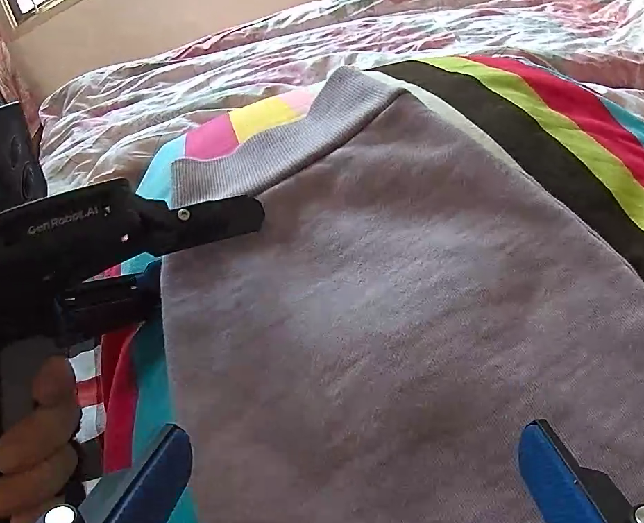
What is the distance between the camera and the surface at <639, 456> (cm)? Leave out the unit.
10.2
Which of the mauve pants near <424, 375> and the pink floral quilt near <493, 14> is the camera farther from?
pink floral quilt
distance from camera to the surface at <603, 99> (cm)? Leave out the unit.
28.7
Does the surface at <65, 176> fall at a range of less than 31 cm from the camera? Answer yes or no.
no
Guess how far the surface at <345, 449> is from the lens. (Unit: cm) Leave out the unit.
13.0
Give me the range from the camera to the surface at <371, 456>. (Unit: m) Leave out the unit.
0.127
